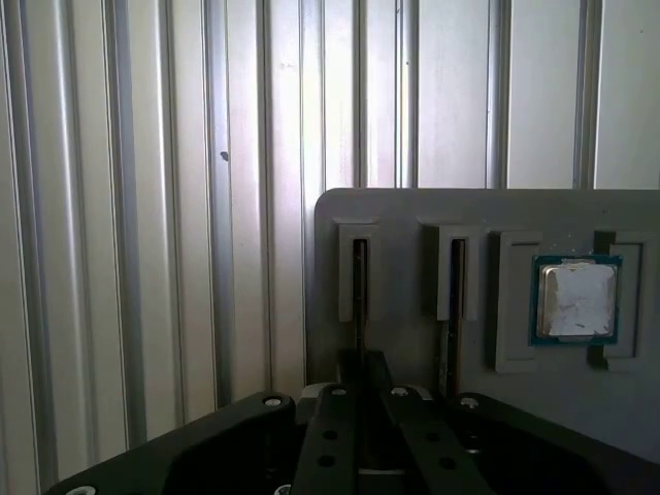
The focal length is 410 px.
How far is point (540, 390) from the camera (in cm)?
17.5
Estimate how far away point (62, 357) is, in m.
0.17
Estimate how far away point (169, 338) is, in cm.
17.6
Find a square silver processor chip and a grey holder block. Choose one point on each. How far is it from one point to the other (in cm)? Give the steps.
Square silver processor chip: at (575, 309), depth ~ 16.0 cm
Grey holder block: at (637, 246), depth ~ 16.2 cm
Difference across the image ~ 3.6 cm
Depth difference = 16.2 - 16.0 = 0.2 cm
Total distance = sqrt(difference across the image**2 + depth difference**2) = sqrt(3.6**2 + 0.2**2) = 3.6 cm
